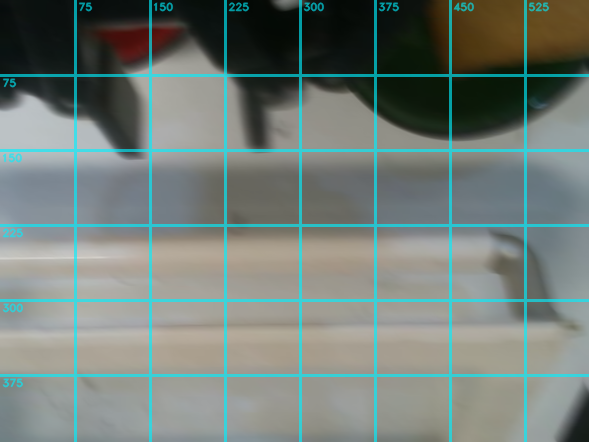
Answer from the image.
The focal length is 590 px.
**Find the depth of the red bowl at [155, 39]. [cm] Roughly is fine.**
31 cm.

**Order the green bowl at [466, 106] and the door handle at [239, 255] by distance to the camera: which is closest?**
The door handle.

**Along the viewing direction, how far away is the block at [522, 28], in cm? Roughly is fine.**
32 cm.

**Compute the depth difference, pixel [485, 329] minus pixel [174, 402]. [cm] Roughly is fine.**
-19 cm.

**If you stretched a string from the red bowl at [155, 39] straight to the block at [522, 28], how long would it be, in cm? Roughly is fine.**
19 cm.

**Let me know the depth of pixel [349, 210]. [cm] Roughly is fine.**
41 cm.

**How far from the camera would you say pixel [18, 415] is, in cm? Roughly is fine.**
45 cm.

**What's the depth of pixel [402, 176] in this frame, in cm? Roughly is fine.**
40 cm.

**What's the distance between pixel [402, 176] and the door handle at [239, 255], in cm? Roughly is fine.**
16 cm.

